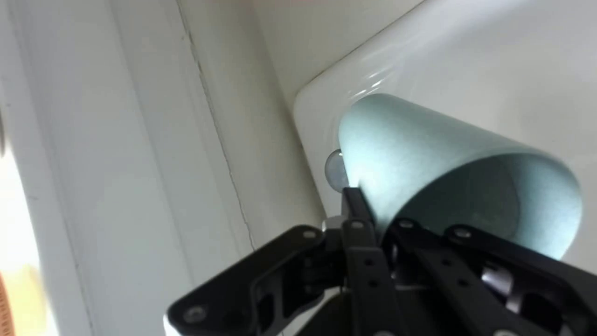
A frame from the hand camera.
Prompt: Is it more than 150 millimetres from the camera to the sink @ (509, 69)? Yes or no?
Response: yes

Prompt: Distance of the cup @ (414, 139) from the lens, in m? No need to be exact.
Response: roughly 0.14 metres

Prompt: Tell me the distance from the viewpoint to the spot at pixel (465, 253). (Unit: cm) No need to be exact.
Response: roughly 11 centimetres

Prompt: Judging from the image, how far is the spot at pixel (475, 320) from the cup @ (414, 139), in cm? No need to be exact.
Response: roughly 8 centimetres

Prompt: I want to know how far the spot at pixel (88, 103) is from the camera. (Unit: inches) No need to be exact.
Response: roughly 11 inches

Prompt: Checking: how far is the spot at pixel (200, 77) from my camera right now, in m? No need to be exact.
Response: roughly 0.37 metres

